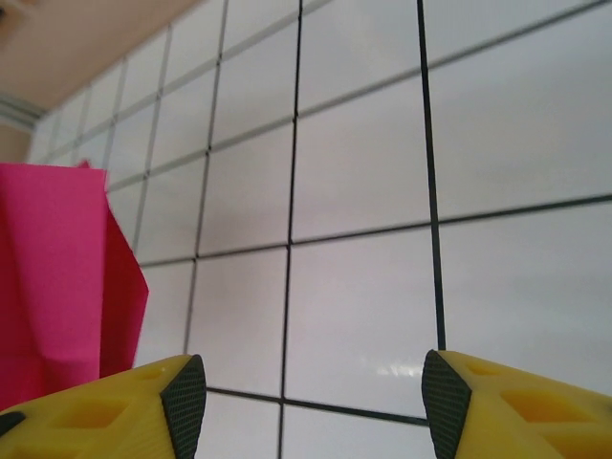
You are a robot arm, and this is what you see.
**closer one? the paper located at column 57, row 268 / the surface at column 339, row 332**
paper located at column 57, row 268

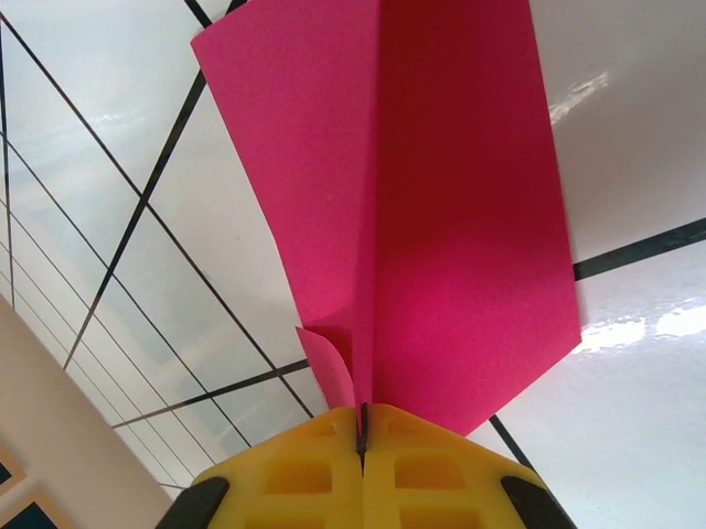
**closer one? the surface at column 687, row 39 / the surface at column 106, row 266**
surface at column 687, row 39

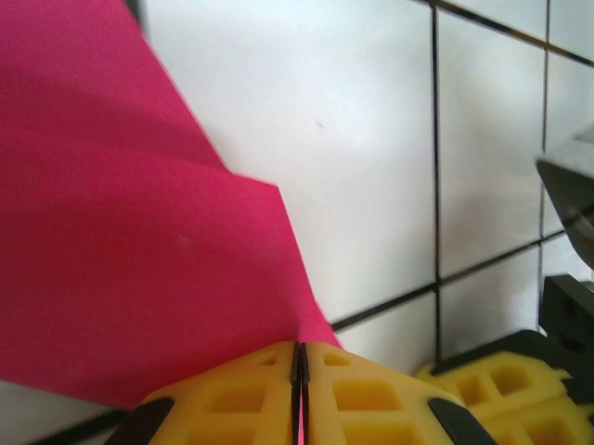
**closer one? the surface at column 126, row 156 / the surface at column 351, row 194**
surface at column 126, row 156

